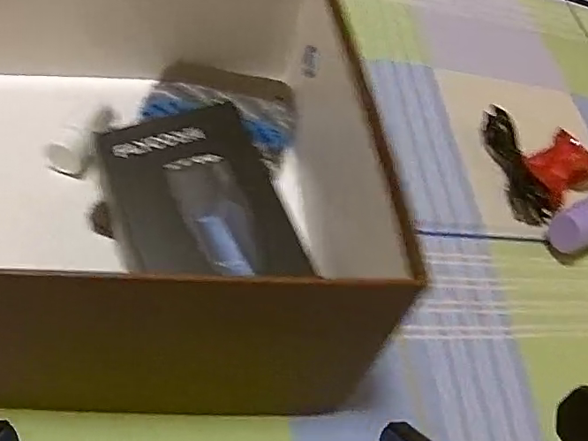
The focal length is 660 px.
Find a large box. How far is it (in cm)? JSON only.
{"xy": [22, 31], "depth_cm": 40.1}
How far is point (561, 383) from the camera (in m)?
0.350
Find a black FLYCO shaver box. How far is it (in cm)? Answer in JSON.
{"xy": [189, 190], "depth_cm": 31.8}
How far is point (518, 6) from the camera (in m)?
0.598
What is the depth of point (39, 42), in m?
0.409
